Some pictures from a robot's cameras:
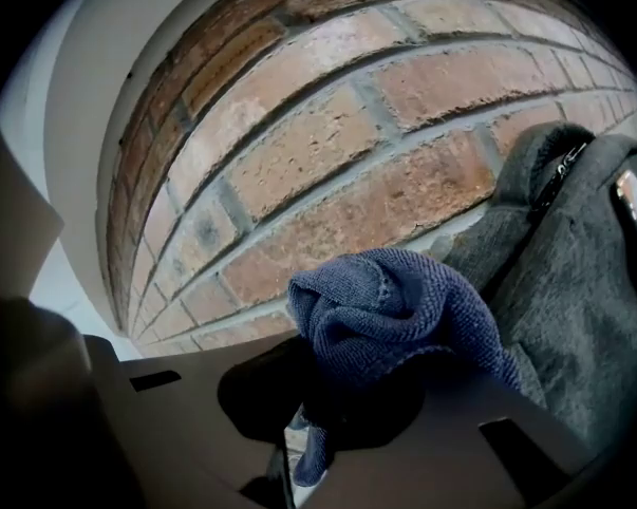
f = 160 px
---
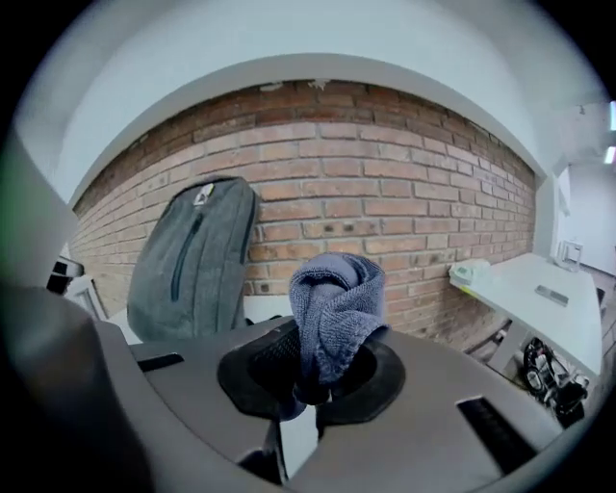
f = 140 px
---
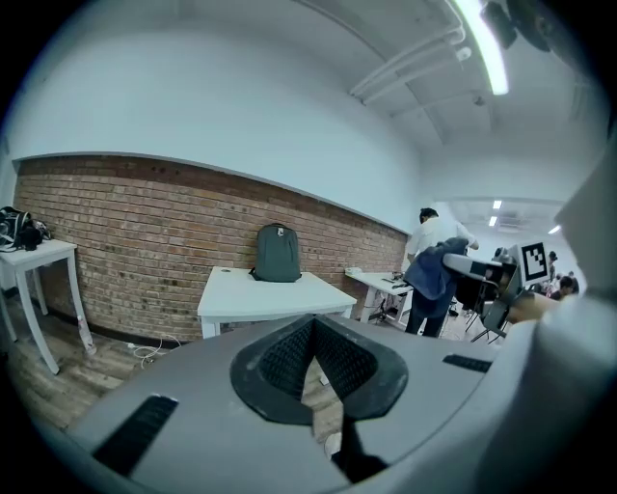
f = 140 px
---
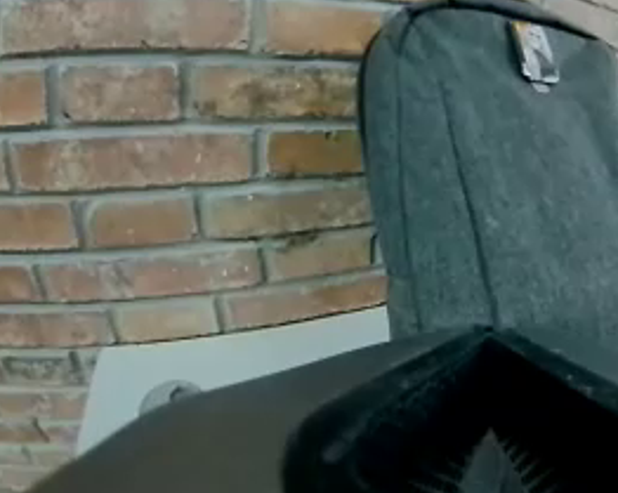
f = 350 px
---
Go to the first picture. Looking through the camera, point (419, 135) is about 68 mm away.
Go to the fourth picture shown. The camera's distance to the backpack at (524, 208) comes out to 194 mm.
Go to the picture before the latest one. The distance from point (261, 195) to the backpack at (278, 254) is 486 mm.
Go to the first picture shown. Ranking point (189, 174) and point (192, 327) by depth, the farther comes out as point (192, 327).
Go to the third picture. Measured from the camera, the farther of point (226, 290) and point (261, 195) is point (261, 195).
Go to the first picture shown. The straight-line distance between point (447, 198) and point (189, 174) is 202 mm.
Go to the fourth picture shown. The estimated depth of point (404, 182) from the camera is 209 mm.
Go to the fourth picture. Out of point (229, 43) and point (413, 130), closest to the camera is point (413, 130).
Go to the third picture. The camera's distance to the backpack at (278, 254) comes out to 913 mm.
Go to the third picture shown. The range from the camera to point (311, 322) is 100 mm.
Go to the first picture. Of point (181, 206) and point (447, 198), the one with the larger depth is point (181, 206).
